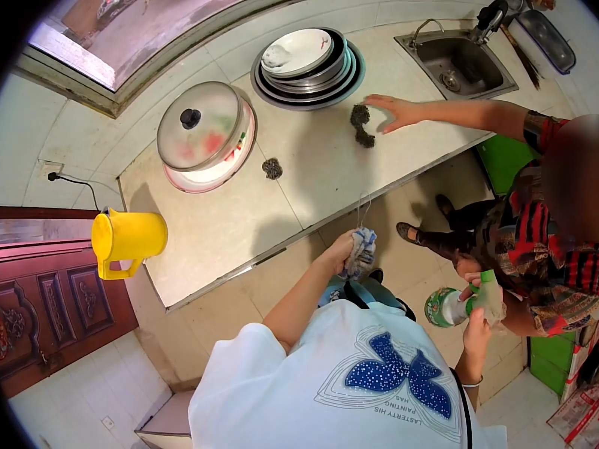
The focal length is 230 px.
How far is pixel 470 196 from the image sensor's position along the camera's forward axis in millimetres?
1182

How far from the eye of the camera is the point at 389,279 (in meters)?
1.34

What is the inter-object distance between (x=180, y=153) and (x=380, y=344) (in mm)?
789

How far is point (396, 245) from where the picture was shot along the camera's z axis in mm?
1334

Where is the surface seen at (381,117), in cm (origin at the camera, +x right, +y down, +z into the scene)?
(24.3, -33.4, 62.4)

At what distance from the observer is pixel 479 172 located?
1254mm

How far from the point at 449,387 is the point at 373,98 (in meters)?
0.67

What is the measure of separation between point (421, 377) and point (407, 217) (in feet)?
4.12

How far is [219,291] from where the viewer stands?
1502 mm

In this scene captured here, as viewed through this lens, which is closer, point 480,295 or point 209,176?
point 480,295

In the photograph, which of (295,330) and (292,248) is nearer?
(295,330)

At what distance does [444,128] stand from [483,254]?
0.44 m

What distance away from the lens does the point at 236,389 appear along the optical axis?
194 millimetres

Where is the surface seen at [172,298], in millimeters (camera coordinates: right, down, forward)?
(-458, 253, 702)

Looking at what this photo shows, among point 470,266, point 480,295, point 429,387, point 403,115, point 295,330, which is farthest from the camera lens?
point 470,266

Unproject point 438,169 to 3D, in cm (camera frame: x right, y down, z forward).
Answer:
(90.2, -38.1, 129.7)

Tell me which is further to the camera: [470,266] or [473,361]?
[470,266]

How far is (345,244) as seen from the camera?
47.8 centimetres

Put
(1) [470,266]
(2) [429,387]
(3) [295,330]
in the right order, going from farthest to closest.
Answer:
(1) [470,266], (3) [295,330], (2) [429,387]

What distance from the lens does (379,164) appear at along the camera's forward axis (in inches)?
24.34

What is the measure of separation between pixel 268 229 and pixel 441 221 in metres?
1.12

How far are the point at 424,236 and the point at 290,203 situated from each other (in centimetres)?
92.4

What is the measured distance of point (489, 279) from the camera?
8.58 inches
